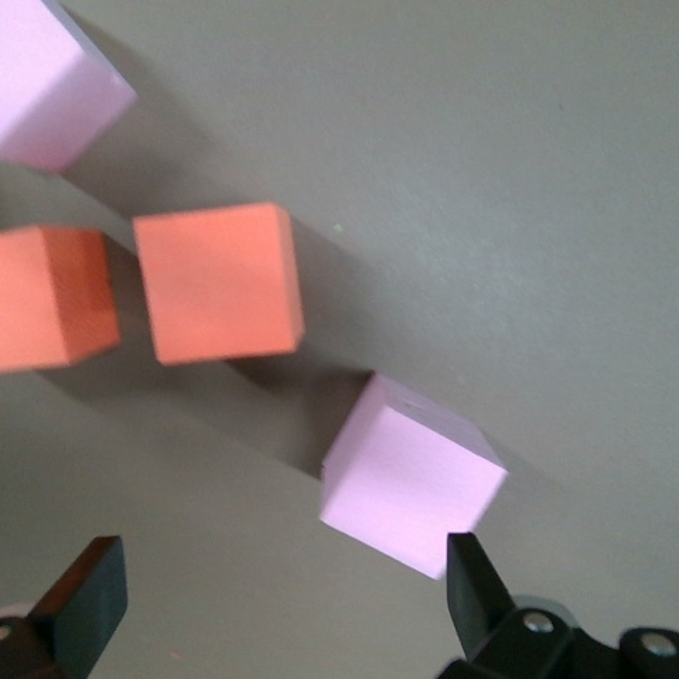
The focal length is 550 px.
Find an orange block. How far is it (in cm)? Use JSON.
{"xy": [19, 297], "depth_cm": 23.5}
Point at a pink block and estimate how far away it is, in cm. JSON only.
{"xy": [412, 474], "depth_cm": 23.6}
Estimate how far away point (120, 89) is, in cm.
25.9
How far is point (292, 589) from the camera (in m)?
0.314
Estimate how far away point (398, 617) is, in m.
0.314
